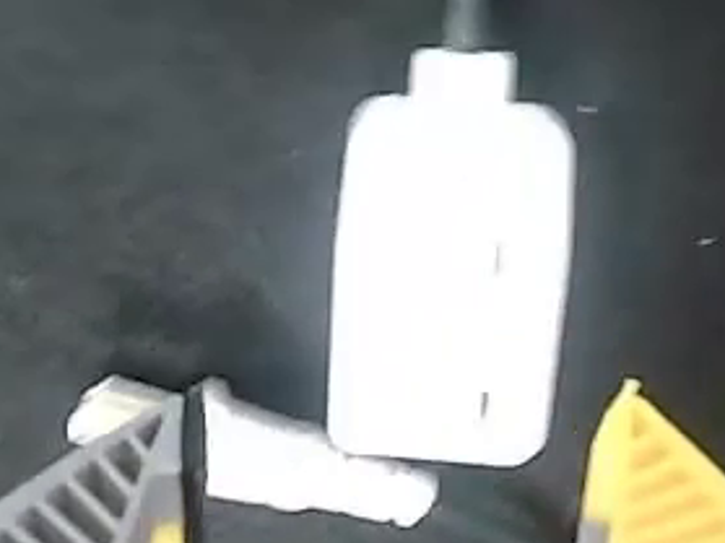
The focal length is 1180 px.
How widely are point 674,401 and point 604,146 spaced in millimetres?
43

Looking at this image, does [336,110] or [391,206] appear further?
[336,110]

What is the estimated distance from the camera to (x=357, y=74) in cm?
17.3

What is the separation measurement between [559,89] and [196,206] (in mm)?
57

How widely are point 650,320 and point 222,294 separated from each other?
6.6 cm

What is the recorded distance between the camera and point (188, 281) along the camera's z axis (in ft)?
0.60

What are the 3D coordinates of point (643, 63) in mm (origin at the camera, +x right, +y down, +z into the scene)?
(40, -30, 174)

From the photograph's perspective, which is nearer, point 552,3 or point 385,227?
point 385,227

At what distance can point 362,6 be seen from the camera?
0.17 m

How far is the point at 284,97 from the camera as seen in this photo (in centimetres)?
17.4

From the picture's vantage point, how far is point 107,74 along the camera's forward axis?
0.17 metres

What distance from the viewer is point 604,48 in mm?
173

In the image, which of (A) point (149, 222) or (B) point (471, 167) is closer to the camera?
(B) point (471, 167)

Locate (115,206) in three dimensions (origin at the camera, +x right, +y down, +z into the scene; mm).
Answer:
(-38, -10, 179)

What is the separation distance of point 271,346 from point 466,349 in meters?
0.05

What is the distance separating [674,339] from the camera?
0.19 metres

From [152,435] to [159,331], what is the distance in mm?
67

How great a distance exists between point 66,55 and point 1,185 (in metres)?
0.02

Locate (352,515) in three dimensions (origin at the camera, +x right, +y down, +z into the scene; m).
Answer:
(-0.002, 0.040, 0.196)

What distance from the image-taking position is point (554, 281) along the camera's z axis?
0.14 m

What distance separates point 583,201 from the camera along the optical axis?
180 millimetres
